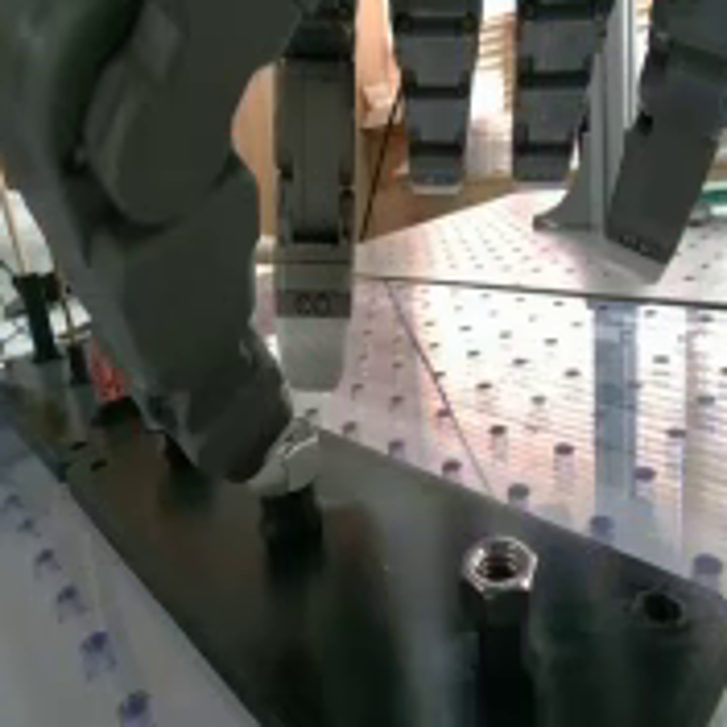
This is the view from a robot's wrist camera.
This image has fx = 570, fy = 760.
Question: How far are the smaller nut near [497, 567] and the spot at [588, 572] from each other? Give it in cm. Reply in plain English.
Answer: Measured in 3D, the distance from the smaller nut near [497, 567] to the spot at [588, 572] is 2.6 cm.

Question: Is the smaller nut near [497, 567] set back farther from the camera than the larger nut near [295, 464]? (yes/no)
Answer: No

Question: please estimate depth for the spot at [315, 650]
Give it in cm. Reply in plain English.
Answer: The distance between the lens and the spot at [315, 650] is 10.9 cm.

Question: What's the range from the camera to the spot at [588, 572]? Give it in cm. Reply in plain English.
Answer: The distance from the camera to the spot at [588, 572] is 11.2 cm.

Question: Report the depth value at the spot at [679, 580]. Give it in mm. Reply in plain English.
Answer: The distance between the lens and the spot at [679, 580] is 106 mm.

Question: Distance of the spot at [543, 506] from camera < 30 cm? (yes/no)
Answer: Yes

